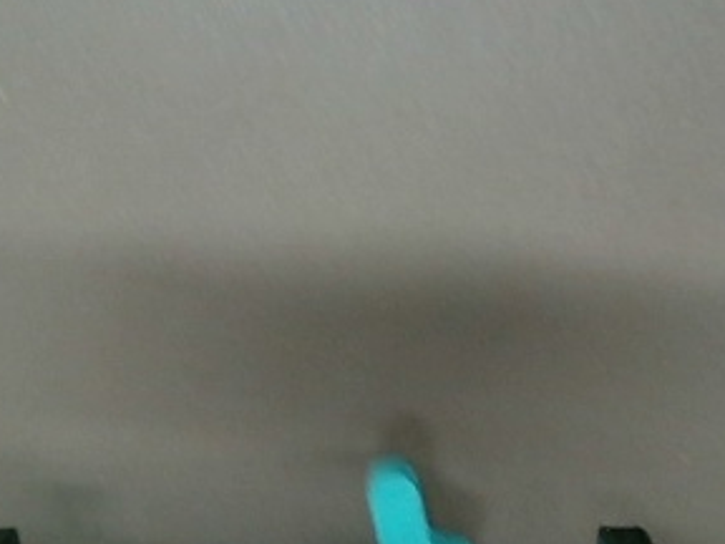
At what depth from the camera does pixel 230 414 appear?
0.614ft

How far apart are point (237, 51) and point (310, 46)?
0.52 inches

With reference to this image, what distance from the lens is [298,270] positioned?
18.1 centimetres

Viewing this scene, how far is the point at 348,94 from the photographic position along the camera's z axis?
17.5 centimetres

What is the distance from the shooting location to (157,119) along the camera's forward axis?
0.176 m

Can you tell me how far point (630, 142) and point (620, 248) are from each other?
1.9 cm

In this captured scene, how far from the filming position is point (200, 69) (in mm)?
174

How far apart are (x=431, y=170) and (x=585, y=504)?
0.230 feet

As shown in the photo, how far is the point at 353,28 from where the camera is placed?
0.566 feet

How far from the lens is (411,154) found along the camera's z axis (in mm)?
177

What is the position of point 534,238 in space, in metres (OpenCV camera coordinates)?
(0.032, -0.006, 0.179)

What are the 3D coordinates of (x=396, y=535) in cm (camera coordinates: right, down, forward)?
(0.6, 4.8, 18.4)

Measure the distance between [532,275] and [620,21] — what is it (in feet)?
0.160

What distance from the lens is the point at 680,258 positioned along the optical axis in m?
0.179

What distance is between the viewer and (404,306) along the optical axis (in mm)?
182

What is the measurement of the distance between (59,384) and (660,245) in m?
0.115

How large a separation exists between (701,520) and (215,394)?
0.312 ft

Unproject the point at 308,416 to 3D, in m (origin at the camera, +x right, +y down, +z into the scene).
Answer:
(-0.010, 0.027, 0.187)
